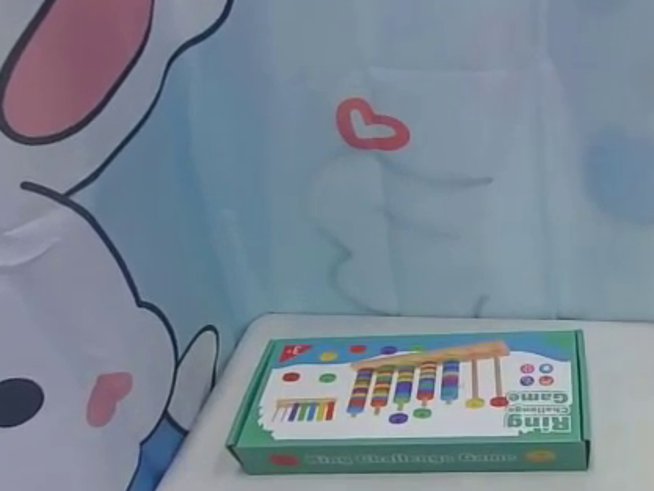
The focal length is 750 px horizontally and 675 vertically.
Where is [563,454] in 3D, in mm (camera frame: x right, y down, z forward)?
(200, 200, 608)

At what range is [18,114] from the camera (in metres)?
0.534

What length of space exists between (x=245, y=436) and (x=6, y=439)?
0.190m

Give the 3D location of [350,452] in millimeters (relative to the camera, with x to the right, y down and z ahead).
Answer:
(21, 202, 662)

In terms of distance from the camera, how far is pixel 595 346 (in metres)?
0.738

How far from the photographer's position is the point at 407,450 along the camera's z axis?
2.120 ft

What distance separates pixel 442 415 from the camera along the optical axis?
25.53 inches

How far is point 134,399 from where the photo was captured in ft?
2.203

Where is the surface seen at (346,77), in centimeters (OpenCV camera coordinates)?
(1.9, -15.8, 66.0)

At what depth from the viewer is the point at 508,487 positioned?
2.057 ft

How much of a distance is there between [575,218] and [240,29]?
0.342 m

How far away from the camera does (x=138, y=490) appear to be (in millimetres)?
699

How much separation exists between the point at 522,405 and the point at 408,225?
0.233 meters

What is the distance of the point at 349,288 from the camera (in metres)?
0.845

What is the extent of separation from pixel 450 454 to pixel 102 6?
18.35 inches

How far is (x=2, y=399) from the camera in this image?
0.566 meters

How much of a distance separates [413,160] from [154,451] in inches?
14.82
